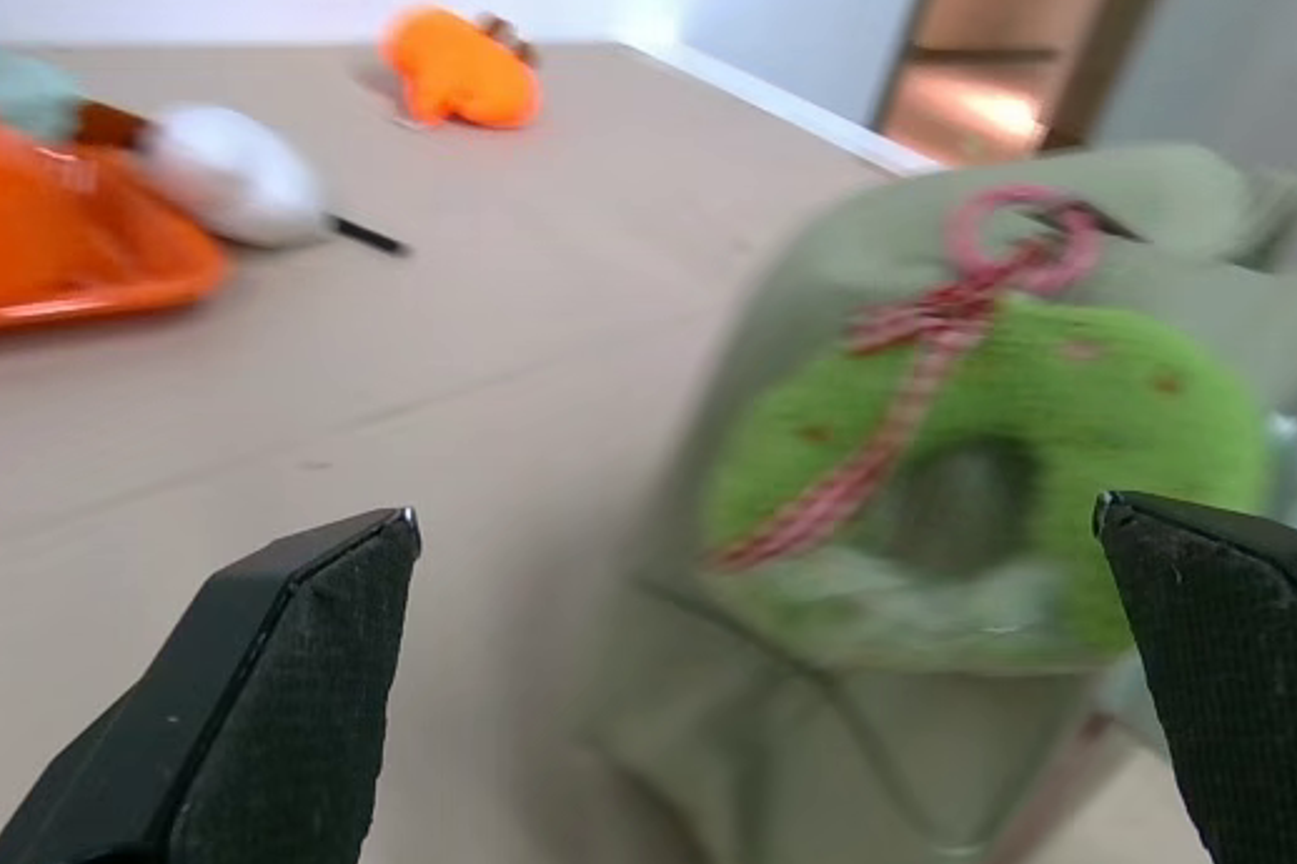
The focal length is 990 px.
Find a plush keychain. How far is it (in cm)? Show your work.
Location: (459, 68)
Opposite edges: (388, 64), (533, 70)
Apparent size = sqrt((533 - 388)^2 + (70 - 64)^2) = 145 px
Actual size: about 8.7 cm
Distance from the camera = focal length * actual size / apparent size = 990 * 8.7 / 145 = 59.4 cm
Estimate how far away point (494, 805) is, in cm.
22.6
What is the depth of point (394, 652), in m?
0.094
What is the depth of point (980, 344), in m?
0.141
